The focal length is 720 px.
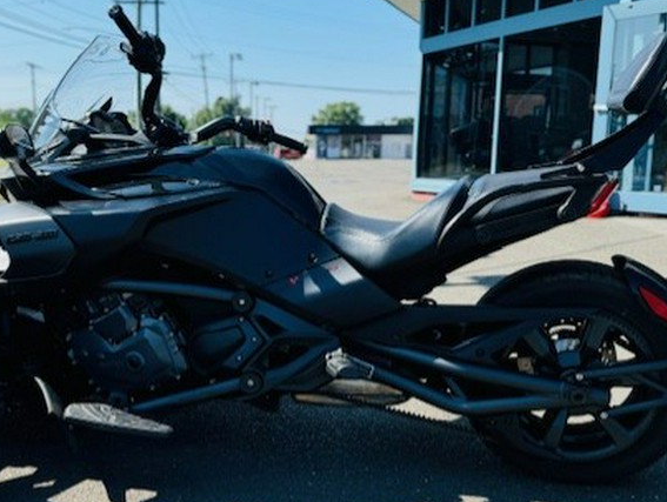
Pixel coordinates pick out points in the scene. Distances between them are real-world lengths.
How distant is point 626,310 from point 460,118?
13483 millimetres

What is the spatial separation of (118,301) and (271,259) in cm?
62

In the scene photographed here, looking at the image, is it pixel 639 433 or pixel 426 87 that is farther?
pixel 426 87

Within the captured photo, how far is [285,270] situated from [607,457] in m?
1.42

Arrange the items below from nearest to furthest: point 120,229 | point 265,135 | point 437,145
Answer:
point 120,229 < point 265,135 < point 437,145

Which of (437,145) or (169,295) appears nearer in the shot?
(169,295)

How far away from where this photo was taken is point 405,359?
2.78 meters

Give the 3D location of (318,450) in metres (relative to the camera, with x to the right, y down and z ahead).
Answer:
(-0.07, 0.89, 3.19)

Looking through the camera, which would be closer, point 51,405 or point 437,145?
point 51,405

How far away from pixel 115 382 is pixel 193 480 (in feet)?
1.71

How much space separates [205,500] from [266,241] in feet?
3.35

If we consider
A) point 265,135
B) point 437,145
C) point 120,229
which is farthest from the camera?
point 437,145

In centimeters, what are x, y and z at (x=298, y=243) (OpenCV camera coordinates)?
(-14, -3, 280)

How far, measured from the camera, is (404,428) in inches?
137

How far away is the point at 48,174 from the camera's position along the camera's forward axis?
273 cm

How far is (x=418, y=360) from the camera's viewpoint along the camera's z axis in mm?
2761

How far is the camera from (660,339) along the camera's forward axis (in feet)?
9.06

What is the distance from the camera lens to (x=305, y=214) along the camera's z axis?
2.87m

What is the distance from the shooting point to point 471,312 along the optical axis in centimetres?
282

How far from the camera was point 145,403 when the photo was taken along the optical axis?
269 cm

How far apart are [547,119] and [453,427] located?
1150cm

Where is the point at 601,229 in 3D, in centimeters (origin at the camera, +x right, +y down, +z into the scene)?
(364, -28, 1023)

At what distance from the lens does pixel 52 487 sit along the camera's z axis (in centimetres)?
278
